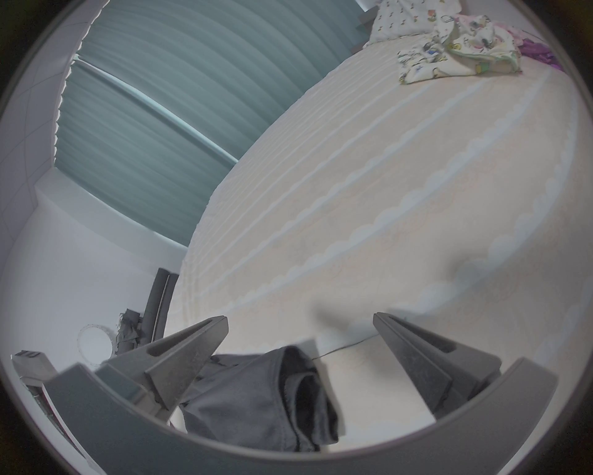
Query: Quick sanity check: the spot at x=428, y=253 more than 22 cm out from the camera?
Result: No.
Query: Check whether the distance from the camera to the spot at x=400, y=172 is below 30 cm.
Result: Yes.
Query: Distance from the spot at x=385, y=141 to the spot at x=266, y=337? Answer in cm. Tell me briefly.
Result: Estimated: 27.7 cm.
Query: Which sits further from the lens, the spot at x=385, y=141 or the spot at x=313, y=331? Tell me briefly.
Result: Farther: the spot at x=385, y=141
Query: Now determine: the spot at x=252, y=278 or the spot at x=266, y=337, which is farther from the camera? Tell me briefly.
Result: Probably the spot at x=252, y=278.
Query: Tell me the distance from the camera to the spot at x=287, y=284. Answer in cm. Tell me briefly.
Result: The camera is 17.9 cm from the spot at x=287, y=284.
